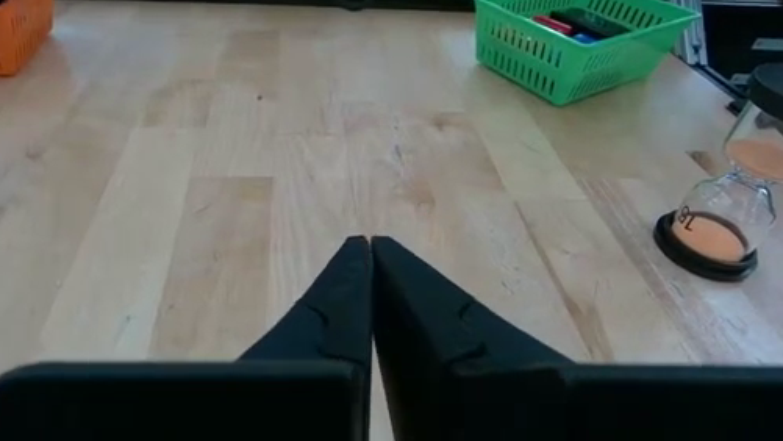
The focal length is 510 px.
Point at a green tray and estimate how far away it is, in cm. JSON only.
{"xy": [549, 75], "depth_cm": 37.3}
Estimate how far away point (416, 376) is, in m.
0.070
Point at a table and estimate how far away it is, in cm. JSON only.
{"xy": [371, 199], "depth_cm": 28.9}
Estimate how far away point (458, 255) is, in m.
0.257
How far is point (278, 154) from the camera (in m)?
0.319
